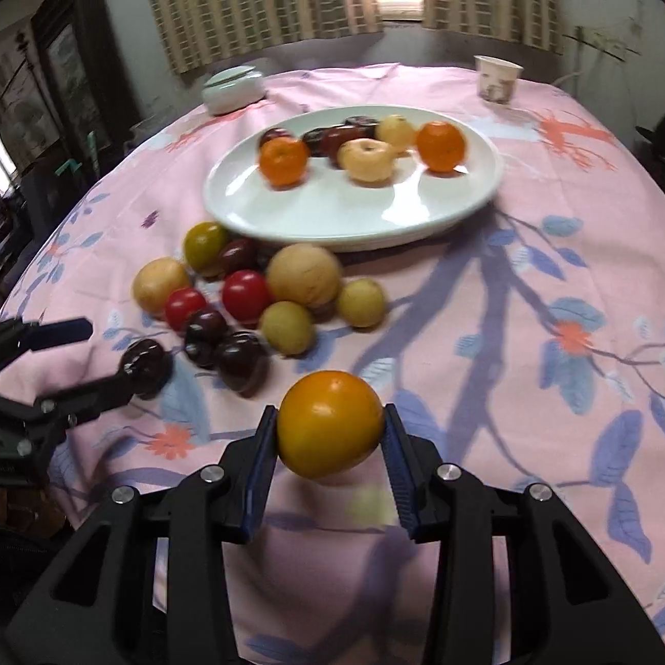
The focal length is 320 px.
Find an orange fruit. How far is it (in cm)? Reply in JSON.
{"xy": [330, 431], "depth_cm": 9.5}
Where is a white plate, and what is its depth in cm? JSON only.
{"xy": [315, 215], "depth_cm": 22.7}
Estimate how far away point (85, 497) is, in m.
0.116
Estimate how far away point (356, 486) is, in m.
0.126
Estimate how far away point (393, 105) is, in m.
0.284
